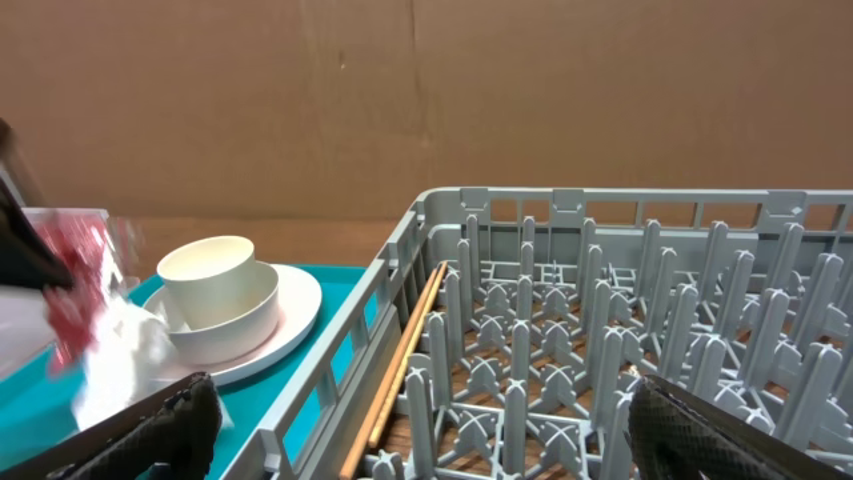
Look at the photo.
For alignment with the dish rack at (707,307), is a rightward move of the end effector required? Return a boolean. True
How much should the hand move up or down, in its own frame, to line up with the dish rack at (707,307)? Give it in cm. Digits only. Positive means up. -13.9
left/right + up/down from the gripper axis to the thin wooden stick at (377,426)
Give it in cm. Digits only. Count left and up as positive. [3.0, -15.8]
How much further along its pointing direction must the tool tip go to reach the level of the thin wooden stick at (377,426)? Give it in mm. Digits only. 134
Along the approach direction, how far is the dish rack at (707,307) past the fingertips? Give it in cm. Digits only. 24.6
